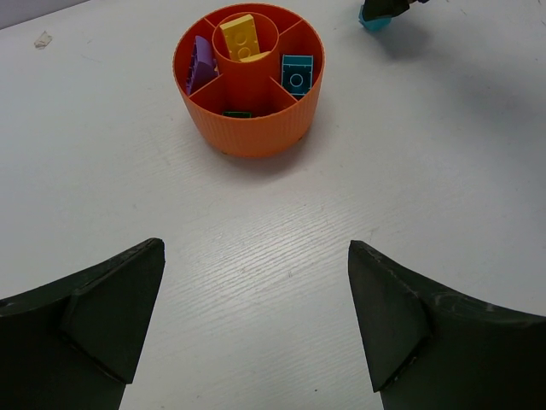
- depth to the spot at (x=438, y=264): 34.4 centimeters
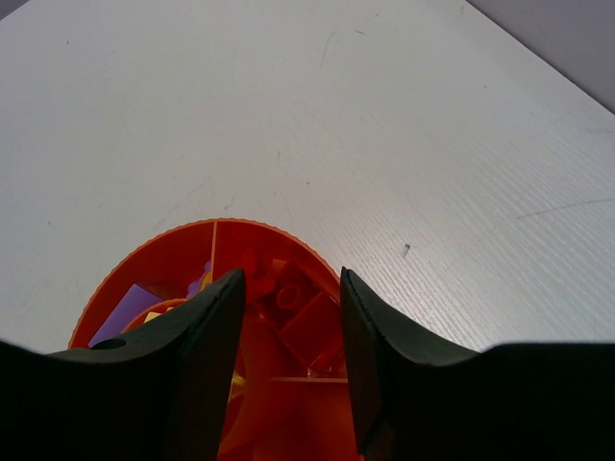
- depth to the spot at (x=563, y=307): 22.4 centimeters
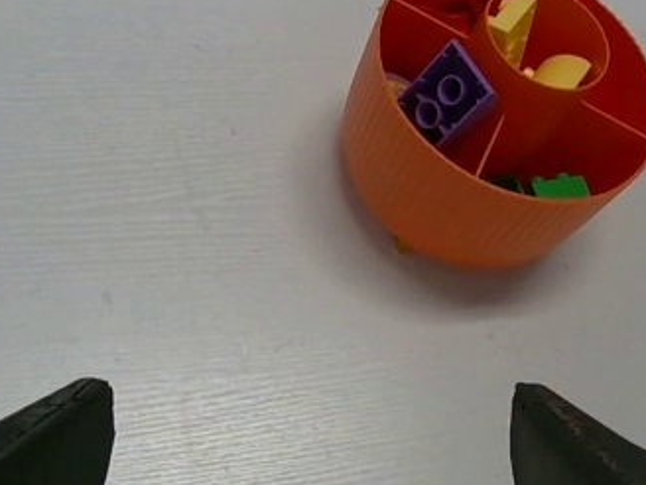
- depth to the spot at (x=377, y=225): 43.1 centimeters
